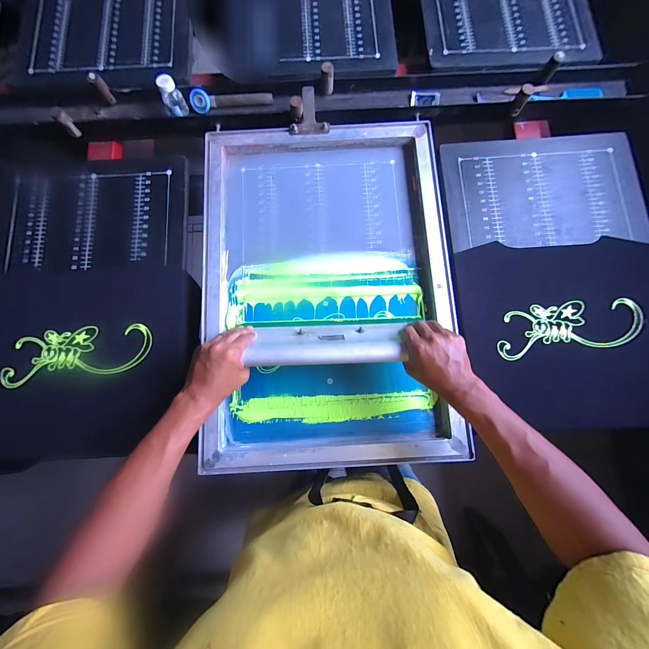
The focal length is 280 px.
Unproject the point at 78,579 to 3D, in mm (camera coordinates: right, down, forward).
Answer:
(-253, 263, 286)

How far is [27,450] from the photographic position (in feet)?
1.655

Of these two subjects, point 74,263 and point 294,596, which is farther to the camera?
point 74,263

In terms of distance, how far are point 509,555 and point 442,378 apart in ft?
3.762

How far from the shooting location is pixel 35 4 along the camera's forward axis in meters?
0.648

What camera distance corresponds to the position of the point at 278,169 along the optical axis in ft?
1.920

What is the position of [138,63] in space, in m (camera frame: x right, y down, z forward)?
(-0.417, -0.585, 0.623)

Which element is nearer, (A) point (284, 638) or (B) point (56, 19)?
(A) point (284, 638)

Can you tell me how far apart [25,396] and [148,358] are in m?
0.235

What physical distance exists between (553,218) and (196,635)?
79.9 centimetres

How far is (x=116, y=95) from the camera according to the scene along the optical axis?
59.4 centimetres

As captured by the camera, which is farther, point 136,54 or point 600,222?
point 136,54

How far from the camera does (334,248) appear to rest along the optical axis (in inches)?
21.98

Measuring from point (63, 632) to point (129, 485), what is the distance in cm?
12.2

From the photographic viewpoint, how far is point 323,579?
0.791ft

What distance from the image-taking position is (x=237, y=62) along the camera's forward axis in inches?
25.10

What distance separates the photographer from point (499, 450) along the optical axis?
0.356 m

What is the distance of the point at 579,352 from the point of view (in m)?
0.516

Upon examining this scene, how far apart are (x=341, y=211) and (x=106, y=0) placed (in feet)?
2.462

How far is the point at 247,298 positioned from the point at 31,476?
165.3 centimetres

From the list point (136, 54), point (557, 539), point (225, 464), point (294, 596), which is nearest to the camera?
point (294, 596)

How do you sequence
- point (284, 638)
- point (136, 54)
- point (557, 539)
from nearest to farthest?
1. point (284, 638)
2. point (557, 539)
3. point (136, 54)

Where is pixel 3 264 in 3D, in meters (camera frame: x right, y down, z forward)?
(-0.632, -0.118, 0.548)
